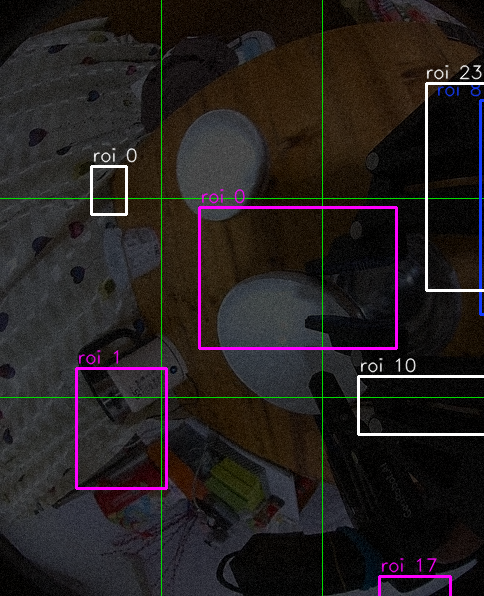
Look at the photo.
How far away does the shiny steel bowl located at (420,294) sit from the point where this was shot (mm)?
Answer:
about 164 millimetres
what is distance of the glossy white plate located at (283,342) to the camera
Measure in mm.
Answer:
about 184 millimetres
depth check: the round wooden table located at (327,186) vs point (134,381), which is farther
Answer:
point (134,381)
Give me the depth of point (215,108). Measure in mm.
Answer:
about 216 millimetres
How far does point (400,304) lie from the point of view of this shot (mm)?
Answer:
about 183 millimetres
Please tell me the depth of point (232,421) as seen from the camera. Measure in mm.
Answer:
about 503 millimetres
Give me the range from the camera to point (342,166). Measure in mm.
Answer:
about 172 millimetres
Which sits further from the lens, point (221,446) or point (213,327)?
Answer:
point (221,446)
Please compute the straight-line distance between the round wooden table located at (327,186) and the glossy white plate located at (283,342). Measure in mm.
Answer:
about 149 millimetres
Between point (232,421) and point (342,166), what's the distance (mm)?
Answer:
about 551 millimetres
